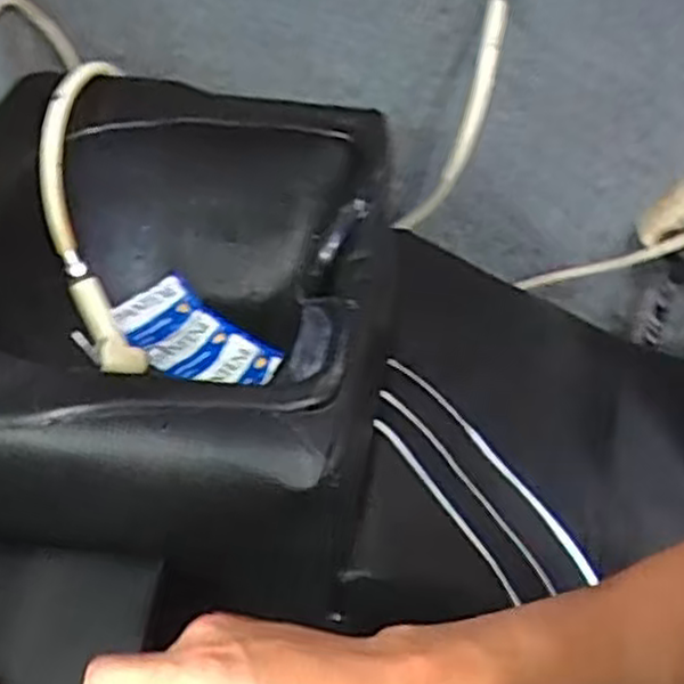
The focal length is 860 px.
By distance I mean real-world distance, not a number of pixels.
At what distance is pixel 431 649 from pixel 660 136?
79.2 cm

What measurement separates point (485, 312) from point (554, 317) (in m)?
0.096

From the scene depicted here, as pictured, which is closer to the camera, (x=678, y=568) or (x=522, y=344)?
(x=678, y=568)

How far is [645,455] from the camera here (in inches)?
34.94

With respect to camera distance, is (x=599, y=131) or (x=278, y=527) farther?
(x=599, y=131)

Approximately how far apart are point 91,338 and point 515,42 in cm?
55.6

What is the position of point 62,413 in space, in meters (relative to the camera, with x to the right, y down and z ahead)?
(-0.197, 0.051, 0.599)

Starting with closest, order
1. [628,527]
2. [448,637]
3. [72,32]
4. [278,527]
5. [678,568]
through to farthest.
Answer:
1. [448,637]
2. [678,568]
3. [278,527]
4. [628,527]
5. [72,32]

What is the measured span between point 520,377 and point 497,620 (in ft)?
1.685

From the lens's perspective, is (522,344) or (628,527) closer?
(628,527)

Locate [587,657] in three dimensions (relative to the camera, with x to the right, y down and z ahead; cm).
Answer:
(12.3, 15.8, 42.1)

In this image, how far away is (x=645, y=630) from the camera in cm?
43.5

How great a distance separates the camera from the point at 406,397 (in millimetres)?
841

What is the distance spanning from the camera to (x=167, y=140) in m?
0.898

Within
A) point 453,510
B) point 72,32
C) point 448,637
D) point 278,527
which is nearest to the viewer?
point 448,637

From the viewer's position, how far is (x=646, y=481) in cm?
87.7

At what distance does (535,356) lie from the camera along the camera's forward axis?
3.213ft

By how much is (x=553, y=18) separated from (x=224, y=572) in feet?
2.135

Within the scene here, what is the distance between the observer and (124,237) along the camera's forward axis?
36.08 inches

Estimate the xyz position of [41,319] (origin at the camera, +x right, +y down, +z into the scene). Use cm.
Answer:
(-28.4, -2.1, 80.7)

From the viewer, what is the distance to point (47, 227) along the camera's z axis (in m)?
0.855

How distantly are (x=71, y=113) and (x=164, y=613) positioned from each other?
511 millimetres

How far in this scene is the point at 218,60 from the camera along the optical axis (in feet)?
3.338
